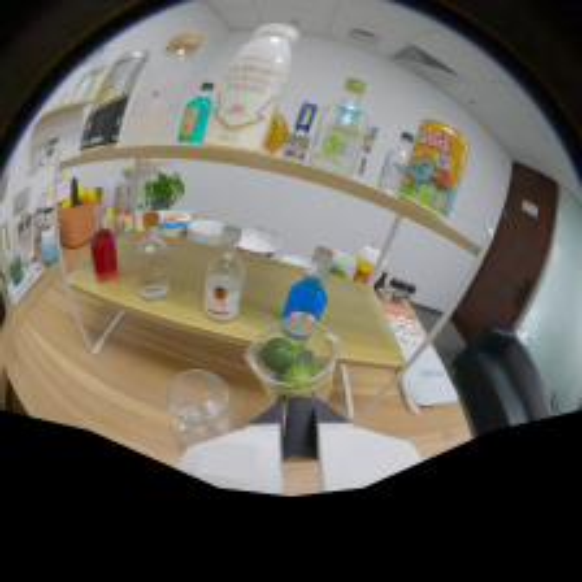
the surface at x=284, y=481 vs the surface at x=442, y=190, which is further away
the surface at x=284, y=481
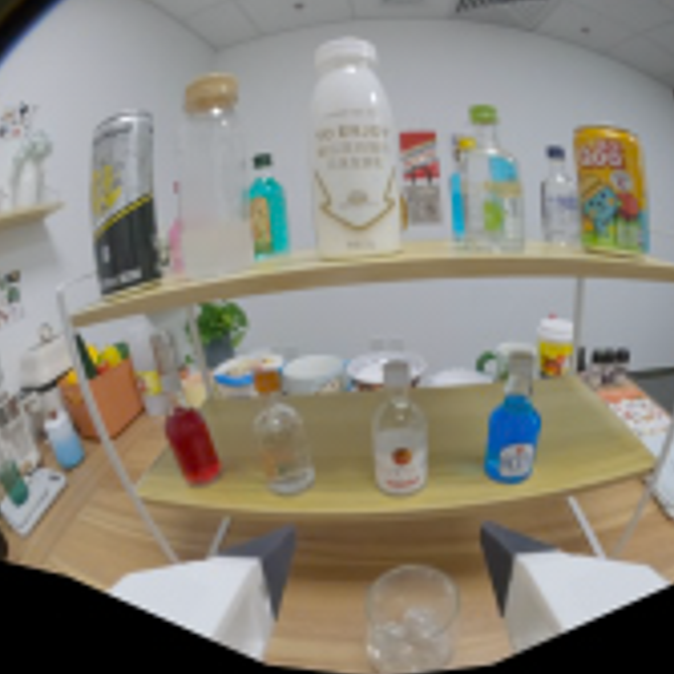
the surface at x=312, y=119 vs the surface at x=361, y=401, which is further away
the surface at x=361, y=401
